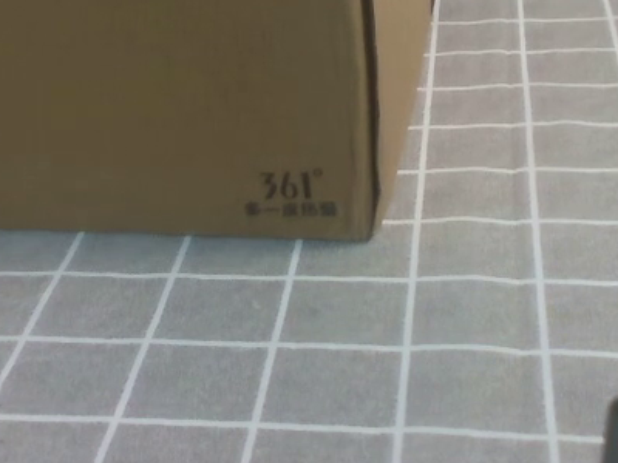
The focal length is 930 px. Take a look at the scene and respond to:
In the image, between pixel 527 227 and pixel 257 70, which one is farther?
pixel 527 227

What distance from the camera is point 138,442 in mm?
303

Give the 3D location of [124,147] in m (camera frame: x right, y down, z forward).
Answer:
(-0.072, -0.033, 0.367)

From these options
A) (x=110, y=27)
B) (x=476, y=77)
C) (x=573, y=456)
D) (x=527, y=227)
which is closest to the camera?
(x=573, y=456)

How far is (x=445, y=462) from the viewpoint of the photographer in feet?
0.934

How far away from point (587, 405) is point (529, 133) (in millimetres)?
175

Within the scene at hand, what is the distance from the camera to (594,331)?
12.91 inches

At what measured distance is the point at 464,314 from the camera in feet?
1.117

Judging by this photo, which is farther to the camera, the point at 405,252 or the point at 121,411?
the point at 405,252

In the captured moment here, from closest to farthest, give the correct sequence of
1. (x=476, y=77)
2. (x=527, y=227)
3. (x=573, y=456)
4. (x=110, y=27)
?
(x=573, y=456), (x=110, y=27), (x=527, y=227), (x=476, y=77)

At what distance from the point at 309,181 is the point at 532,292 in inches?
3.73

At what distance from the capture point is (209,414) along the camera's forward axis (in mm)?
310

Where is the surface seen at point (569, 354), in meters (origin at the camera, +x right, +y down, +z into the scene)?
(0.090, 0.042, 0.319)

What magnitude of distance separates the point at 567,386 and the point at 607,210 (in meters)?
0.106

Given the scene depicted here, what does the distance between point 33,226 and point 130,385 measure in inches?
4.47

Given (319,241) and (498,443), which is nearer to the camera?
(498,443)

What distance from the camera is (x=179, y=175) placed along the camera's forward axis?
371mm

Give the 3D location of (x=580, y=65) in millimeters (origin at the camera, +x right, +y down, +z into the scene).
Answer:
(140, -86, 490)

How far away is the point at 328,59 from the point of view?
1.073 ft

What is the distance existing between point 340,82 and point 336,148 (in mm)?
28

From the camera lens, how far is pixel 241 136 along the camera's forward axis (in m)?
0.354

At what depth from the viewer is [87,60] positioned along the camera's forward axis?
344 mm

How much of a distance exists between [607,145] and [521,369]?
0.505ft
